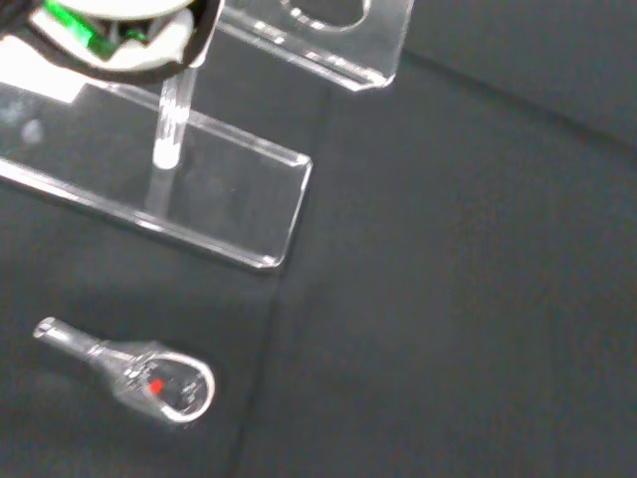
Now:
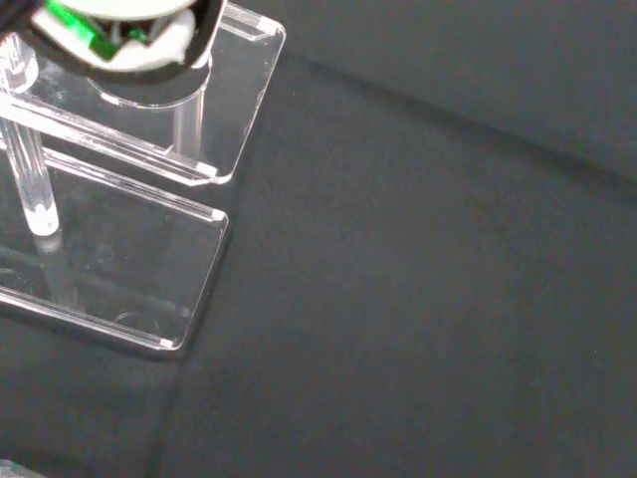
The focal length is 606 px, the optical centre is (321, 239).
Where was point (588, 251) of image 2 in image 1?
[608, 207]
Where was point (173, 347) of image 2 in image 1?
[274, 263]
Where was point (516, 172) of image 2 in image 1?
[546, 138]
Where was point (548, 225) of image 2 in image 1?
[574, 184]
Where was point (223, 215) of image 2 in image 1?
[307, 160]
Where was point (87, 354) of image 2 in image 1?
[205, 266]
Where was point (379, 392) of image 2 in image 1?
[441, 312]
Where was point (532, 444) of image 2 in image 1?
[567, 360]
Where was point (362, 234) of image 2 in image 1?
[420, 183]
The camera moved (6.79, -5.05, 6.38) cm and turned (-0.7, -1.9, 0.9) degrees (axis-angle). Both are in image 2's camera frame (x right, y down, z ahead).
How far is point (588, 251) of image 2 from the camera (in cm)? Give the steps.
Same point in image 1: (608, 207)
Lens distortion: small
With the camera's turn undone = (608, 207) rotated by (0.7, 1.9, -0.9) degrees = (633, 194)
Disparity in y = 194 − 251 = -57 px
Pixels from centre = 194 − 239 = -45 px
Depth = (focal length × move down − pixels from centre × move ahead) ÷ disparity = (606 × (-5.05) − (-45) × 6.38) ÷ (-57) = (-3060.3 − (-287.1)) ÷ (-57) = -2773.2 ÷ (-57) = 48.7 cm
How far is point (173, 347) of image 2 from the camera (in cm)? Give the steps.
Same point in image 1: (274, 263)
Lens distortion: small
With the camera's turn undone = (274, 263) rotated by (0.7, 1.9, -0.9) degrees = (295, 256)
Disparity in x = 295 − 173 = 122 px
Pixels from centre = 295 − 321 = -26 px
Depth = (focal length × move right − pixels from centre × move ahead) ÷ disparity = (606 × 6.79 − (-26) × 6.38) ÷ 122 = (4114.74 − (-165.88)) ÷ 122 = 4280.62 ÷ 122 = 35.1 cm
